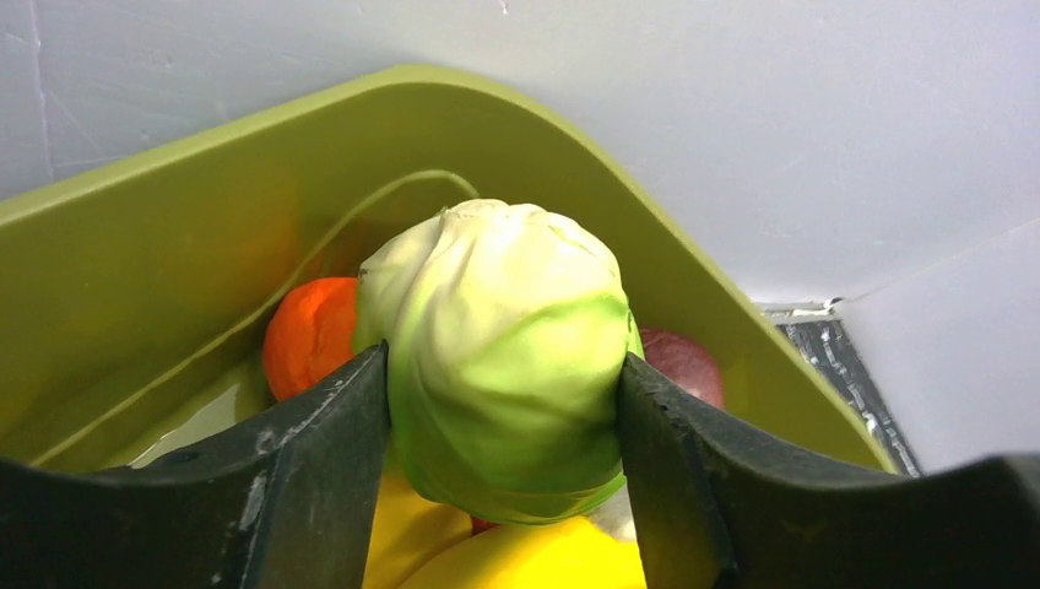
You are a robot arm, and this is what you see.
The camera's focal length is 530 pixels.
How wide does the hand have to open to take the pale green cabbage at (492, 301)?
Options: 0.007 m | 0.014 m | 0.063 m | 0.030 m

0.063 m

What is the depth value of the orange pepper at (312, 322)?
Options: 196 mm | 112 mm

196 mm

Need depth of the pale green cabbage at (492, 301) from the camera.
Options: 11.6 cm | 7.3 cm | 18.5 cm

11.6 cm

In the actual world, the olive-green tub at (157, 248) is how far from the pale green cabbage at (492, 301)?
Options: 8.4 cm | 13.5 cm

8.4 cm

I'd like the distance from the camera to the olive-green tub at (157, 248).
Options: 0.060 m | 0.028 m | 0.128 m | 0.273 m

0.128 m

